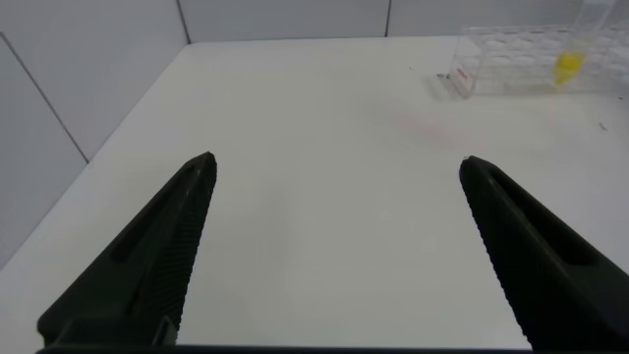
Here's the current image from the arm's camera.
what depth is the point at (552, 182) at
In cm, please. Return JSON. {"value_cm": 31.2}
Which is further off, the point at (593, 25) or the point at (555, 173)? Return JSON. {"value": "point at (593, 25)"}
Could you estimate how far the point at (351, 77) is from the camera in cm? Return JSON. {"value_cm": 48.8}
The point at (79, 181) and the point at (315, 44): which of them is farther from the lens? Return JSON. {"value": "point at (315, 44)"}
